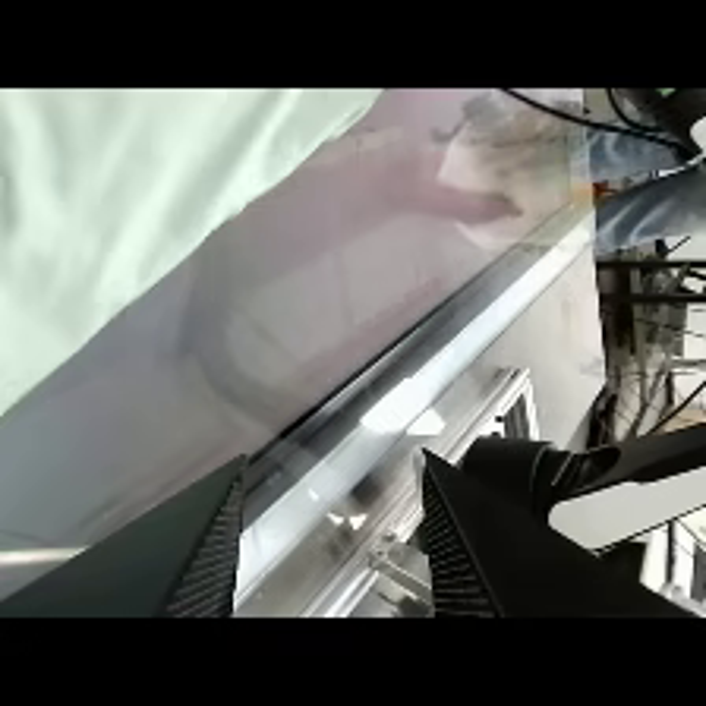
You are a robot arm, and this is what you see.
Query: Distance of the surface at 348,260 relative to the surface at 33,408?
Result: Approximately 31.3 centimeters.
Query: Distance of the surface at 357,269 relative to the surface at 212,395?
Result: Approximately 20.0 centimeters.
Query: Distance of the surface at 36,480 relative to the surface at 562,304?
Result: Approximately 79.8 centimeters.
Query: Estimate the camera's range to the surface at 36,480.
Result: Estimated at 37.5 centimeters.
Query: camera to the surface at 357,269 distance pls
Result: About 63.2 centimeters from the camera.
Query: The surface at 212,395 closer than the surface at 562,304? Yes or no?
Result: yes
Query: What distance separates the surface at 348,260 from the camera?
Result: I'd estimate 61.9 centimeters.
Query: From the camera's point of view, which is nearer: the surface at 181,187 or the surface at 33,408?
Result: The closer one is the surface at 33,408.
